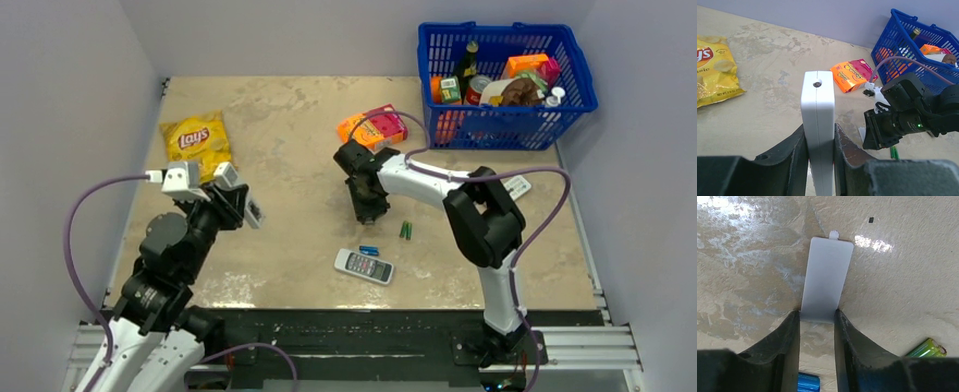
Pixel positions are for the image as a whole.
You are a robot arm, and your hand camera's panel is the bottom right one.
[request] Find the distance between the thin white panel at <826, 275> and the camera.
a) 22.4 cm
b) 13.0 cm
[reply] b
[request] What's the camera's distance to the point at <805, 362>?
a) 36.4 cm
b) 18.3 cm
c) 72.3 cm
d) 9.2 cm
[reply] b
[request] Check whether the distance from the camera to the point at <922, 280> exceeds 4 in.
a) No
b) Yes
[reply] b
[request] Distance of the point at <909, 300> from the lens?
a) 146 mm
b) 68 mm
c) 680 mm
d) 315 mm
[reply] a
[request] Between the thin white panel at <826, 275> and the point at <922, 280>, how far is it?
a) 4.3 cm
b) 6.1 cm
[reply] b
